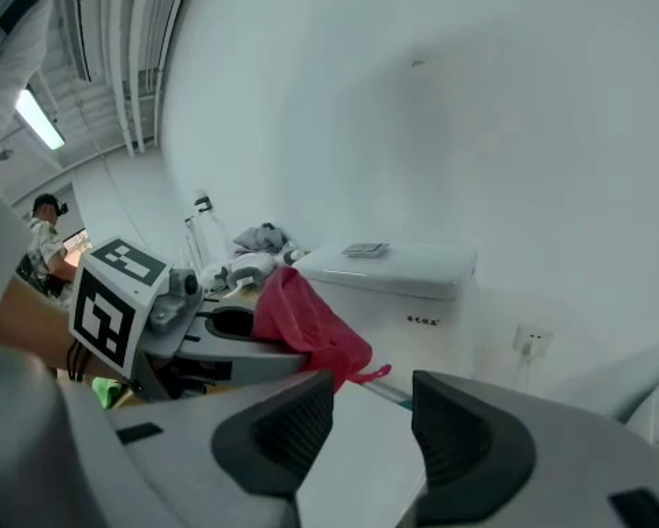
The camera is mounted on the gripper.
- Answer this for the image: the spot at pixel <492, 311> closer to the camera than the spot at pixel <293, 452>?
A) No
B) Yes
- A
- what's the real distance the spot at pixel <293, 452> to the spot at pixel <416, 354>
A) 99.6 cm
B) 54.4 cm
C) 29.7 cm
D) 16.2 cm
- C
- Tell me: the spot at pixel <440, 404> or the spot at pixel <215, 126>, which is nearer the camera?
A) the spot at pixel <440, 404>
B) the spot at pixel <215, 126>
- A
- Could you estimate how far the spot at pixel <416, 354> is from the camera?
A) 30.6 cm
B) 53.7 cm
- A
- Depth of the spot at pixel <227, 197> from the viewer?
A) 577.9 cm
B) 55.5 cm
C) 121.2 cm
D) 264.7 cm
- C
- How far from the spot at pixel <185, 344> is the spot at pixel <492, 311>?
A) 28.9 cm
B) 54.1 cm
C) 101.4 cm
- B
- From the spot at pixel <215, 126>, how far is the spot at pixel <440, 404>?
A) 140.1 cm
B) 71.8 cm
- A
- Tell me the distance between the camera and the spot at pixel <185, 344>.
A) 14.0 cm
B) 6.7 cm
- A
